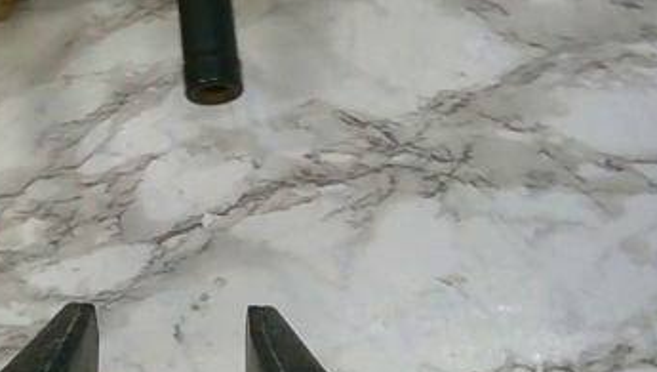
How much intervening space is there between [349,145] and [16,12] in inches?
9.46

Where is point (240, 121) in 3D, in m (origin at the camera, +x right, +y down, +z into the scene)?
(-0.052, -0.038, 0.482)

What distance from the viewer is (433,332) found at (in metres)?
0.433

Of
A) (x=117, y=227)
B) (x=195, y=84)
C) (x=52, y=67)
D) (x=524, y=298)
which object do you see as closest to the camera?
(x=195, y=84)

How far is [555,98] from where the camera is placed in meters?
0.468

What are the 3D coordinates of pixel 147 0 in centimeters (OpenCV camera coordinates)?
(-11.5, -11.7, 51.6)

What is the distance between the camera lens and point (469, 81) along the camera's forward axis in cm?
47.7

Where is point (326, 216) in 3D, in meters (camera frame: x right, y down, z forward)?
(-0.002, 0.017, 0.459)

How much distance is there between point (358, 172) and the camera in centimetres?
46.6

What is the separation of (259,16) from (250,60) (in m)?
0.030

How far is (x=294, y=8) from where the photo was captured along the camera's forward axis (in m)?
0.503

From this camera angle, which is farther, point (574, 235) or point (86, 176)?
point (86, 176)

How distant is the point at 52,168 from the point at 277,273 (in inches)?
6.08

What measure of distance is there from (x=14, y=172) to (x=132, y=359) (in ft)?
0.463

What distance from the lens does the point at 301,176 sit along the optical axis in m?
0.467

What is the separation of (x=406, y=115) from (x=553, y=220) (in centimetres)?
9.6

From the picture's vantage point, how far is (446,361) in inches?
16.85

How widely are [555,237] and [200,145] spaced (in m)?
0.199

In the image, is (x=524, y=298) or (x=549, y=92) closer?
(x=524, y=298)

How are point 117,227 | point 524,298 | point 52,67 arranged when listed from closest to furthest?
point 524,298, point 117,227, point 52,67

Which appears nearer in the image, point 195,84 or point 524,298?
point 195,84

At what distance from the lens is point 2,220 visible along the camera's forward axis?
47.7 cm

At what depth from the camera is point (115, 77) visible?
500 mm
